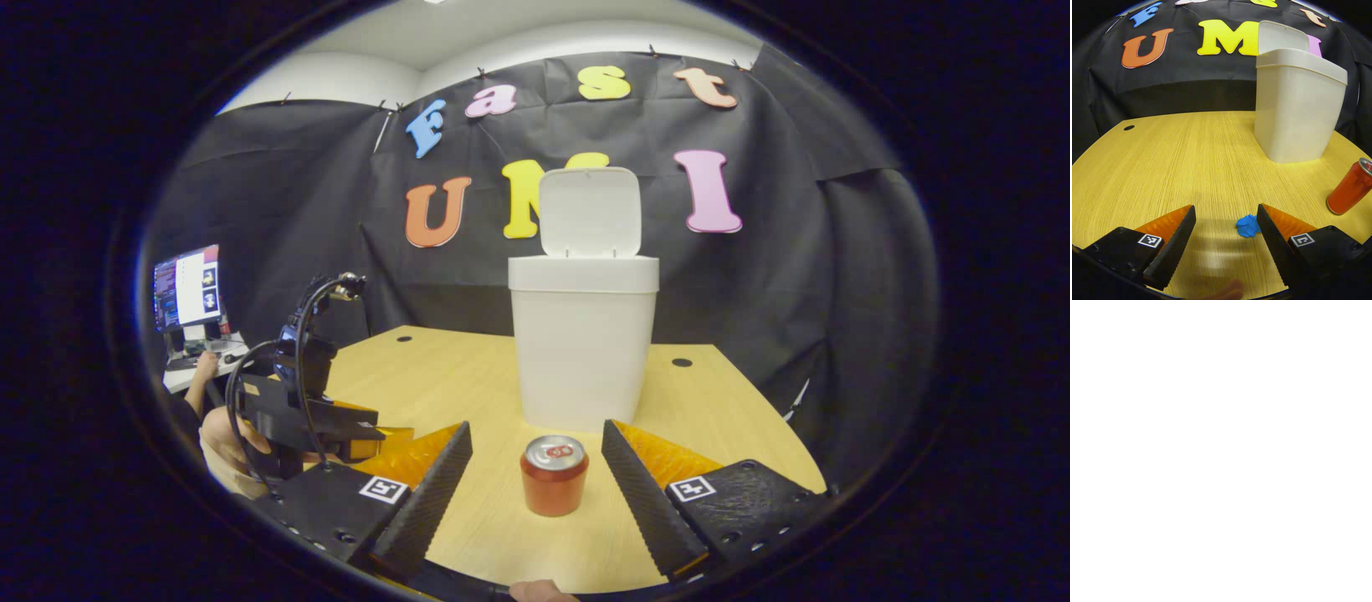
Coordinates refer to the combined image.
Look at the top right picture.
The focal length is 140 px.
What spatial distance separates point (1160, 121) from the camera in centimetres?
52.8

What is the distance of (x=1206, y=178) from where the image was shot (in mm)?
249

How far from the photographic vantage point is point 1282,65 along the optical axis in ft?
0.526

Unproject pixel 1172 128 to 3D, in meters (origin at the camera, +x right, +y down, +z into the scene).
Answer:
(-0.181, -0.090, 0.463)

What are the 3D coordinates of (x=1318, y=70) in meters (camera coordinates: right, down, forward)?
(0.162, -0.158, 0.143)

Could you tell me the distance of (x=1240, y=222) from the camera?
15.4 centimetres

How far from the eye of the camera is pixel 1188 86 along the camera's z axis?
1.739ft

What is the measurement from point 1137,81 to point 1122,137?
0.325 metres

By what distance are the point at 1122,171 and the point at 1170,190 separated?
152 millimetres

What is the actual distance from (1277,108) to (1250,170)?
0.485ft

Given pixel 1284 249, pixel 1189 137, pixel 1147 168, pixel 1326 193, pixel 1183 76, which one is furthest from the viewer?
pixel 1183 76

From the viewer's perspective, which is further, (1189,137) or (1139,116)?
(1139,116)

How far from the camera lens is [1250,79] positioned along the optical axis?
1.743ft

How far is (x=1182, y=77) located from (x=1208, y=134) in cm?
35.5

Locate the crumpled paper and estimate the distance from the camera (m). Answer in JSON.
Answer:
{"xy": [1248, 226], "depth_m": 0.148}

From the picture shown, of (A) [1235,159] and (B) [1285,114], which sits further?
(A) [1235,159]

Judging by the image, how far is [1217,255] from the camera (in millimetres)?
119

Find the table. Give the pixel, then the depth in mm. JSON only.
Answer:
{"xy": [1162, 159], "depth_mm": 305}

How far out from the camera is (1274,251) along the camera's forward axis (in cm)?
7.3
